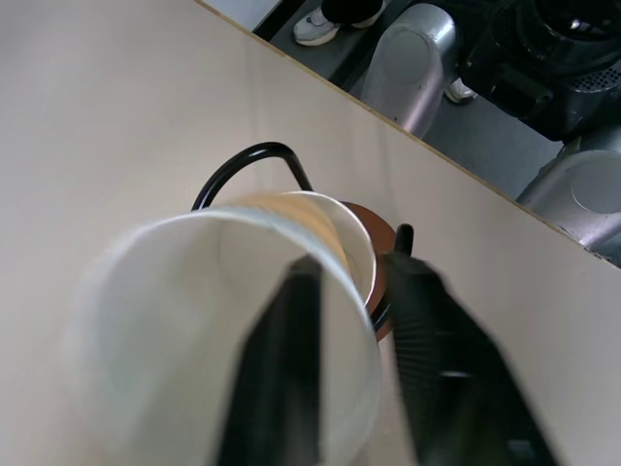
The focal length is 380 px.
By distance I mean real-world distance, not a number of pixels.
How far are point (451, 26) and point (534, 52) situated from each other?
0.295 ft

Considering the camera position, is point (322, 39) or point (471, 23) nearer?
point (471, 23)

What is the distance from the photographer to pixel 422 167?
26.9cm

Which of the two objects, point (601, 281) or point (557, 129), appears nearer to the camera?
point (601, 281)

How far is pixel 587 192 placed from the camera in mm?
399

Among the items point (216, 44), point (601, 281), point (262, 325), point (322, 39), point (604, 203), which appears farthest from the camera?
point (322, 39)

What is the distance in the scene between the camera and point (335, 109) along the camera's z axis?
0.285 m

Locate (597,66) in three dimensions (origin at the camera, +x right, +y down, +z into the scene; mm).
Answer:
(264, -156, 350)

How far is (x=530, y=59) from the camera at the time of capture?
14.45 inches

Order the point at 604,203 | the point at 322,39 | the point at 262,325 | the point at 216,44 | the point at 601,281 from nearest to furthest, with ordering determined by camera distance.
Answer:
the point at 262,325
the point at 601,281
the point at 216,44
the point at 604,203
the point at 322,39

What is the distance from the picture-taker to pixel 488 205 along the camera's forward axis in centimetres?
25.9

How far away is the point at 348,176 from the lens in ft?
0.904

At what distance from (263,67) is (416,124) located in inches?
10.02

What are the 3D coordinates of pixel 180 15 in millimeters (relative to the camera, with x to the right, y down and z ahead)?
(-109, -186, 320)

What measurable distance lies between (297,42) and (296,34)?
3.0 cm

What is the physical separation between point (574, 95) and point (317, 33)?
0.925m

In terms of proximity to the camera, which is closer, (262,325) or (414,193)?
(262,325)

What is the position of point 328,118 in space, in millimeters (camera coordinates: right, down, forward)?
(13, -86, 285)

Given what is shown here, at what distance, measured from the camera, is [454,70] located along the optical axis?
43.6cm

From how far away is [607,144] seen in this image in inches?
14.80

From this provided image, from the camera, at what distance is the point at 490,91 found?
421 millimetres

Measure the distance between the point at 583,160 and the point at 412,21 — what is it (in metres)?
0.229

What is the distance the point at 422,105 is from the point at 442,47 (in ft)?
0.238
